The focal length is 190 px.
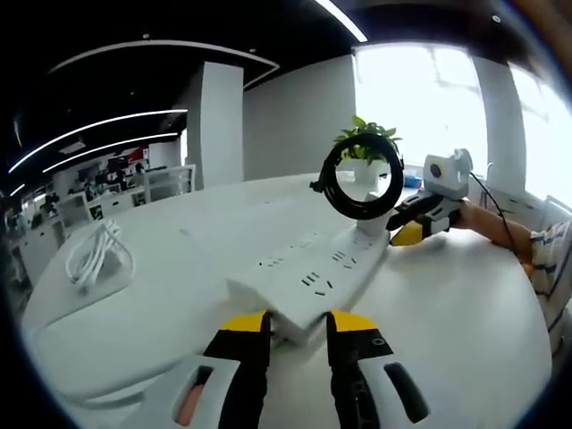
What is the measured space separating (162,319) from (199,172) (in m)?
2.687

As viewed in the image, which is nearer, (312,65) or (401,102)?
(401,102)

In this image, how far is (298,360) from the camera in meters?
0.104

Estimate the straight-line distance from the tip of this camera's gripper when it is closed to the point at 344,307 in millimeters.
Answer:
56

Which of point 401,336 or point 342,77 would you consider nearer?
point 401,336

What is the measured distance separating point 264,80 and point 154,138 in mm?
3530

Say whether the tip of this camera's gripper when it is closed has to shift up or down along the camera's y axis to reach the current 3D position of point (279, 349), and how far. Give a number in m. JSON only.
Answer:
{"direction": "down", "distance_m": 0.035}

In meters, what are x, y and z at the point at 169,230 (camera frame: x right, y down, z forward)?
(-0.262, 0.008, 0.335)

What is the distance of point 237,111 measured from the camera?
8.091 feet

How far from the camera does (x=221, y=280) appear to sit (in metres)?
0.191

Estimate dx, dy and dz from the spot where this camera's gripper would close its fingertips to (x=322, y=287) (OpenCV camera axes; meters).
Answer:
(0.022, -0.007, 0.008)

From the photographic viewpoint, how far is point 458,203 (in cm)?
21.7

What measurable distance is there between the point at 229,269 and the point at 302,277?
0.370 feet

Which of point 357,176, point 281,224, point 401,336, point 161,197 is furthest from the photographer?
point 161,197

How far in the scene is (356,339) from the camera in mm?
77

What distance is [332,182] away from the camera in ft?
0.674

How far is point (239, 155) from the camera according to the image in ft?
8.874

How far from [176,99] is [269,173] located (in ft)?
9.004

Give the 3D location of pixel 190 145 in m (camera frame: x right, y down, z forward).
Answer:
(-1.570, -1.220, 2.368)

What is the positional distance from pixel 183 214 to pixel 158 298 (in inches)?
13.61

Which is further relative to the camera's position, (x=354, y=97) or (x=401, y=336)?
(x=354, y=97)

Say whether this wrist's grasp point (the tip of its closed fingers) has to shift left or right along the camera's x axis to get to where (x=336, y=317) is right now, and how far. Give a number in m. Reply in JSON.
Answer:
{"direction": "right", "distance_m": 0.026}

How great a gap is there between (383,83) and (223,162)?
2477 mm

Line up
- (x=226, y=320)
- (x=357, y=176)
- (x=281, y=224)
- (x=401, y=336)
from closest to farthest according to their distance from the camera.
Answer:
1. (x=401, y=336)
2. (x=226, y=320)
3. (x=281, y=224)
4. (x=357, y=176)

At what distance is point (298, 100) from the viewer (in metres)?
2.468

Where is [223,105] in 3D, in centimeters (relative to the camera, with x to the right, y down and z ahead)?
(-106.0, -180.3, 226.9)

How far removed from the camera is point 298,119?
258.0 centimetres
